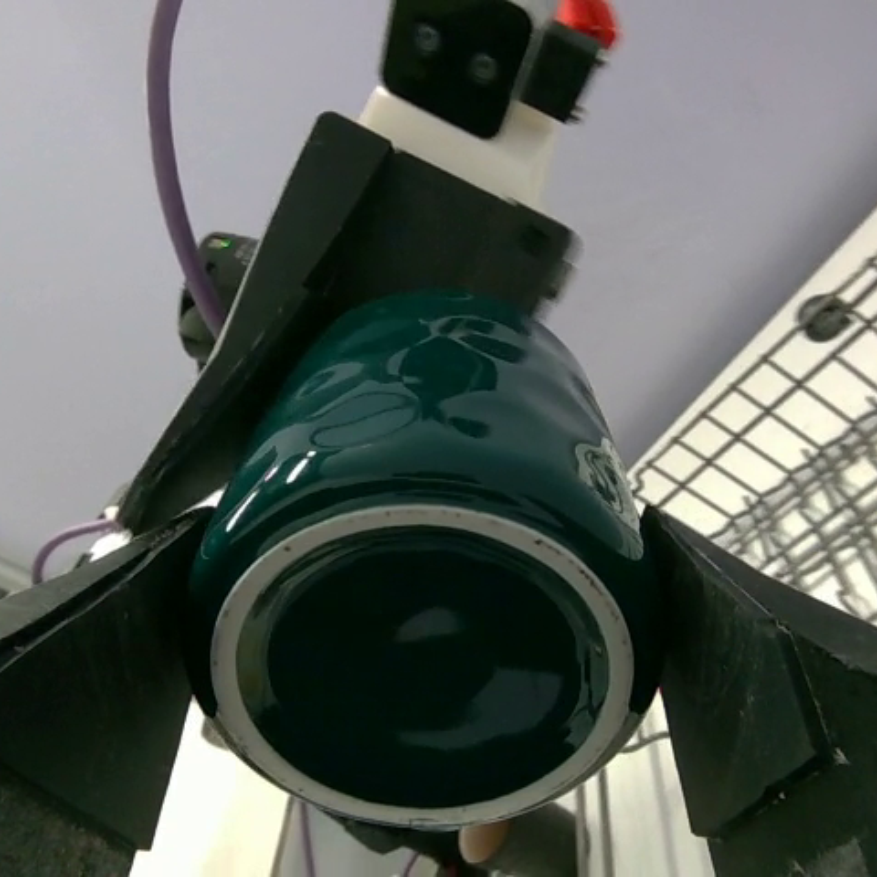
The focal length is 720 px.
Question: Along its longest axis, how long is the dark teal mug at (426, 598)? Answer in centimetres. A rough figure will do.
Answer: 10 centimetres

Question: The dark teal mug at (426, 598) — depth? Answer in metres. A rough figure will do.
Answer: 0.11 metres

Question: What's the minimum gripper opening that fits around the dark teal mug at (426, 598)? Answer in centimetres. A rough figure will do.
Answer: 7 centimetres

